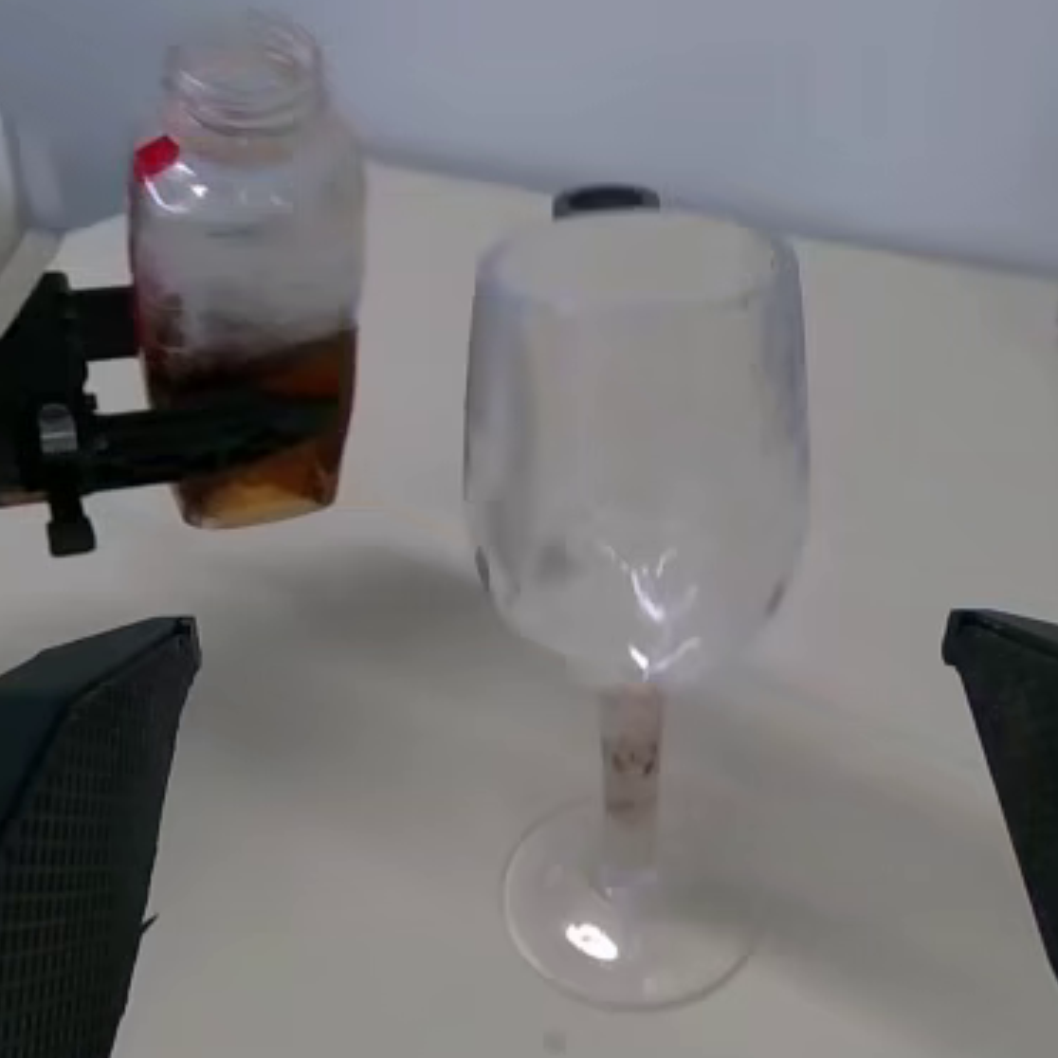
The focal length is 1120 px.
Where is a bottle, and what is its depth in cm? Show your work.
Position in the image: (251, 280)
Edge pixels: (246, 18), (246, 527)
Span in pixels = 527 − 18 = 509 px
Real span ≈ 13.6 cm
Depth = focal length × real span ÷ span in pixels = 1120 × 13.6 ÷ 509 = 29.9 cm
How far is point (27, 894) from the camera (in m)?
0.066
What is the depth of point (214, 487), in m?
0.314
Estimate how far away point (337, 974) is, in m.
0.281
